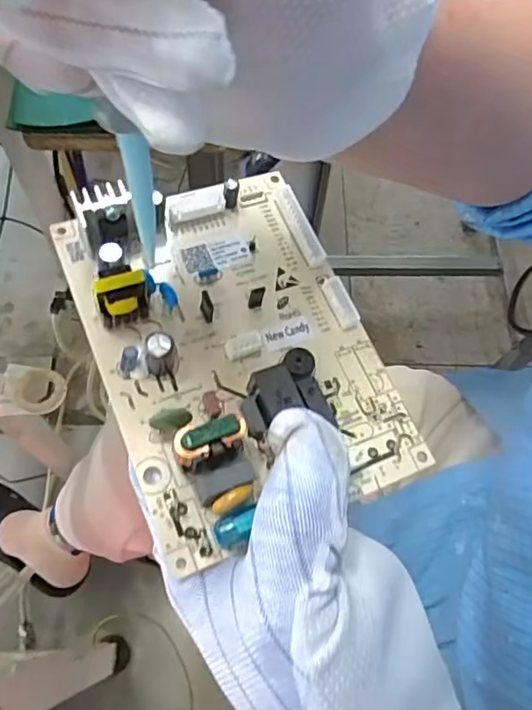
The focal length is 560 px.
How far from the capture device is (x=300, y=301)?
22.3 centimetres

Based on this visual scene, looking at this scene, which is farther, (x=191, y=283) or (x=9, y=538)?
(x=9, y=538)

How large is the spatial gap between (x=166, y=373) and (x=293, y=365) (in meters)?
0.046

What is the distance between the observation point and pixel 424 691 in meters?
0.177

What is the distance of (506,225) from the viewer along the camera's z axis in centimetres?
27.9

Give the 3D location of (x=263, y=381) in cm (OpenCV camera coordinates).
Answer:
(-0.1, 0.9, 19.0)

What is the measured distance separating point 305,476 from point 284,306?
78 mm

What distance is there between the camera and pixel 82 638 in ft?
3.056

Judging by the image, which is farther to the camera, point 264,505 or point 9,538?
point 9,538

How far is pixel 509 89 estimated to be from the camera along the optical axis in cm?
23.8

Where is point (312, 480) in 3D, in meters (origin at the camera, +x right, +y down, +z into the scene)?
(0.014, 0.037, 0.166)

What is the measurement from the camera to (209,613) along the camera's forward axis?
6.72 inches

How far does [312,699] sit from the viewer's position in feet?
0.486

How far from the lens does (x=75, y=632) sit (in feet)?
3.061

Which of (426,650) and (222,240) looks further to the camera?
(222,240)

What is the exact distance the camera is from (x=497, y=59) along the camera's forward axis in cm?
23.3

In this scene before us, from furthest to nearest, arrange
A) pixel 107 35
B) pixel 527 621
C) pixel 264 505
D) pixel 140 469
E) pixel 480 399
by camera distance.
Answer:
pixel 480 399
pixel 527 621
pixel 140 469
pixel 264 505
pixel 107 35

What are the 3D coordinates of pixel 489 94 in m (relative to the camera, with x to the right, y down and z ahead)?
(0.095, -0.111, 0.239)

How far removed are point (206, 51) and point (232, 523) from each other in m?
0.131

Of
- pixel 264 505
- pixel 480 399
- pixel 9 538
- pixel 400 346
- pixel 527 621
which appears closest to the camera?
pixel 264 505

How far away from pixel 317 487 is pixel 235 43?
0.117 metres

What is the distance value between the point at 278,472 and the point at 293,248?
0.330 ft

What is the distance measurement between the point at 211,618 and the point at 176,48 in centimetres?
15.1
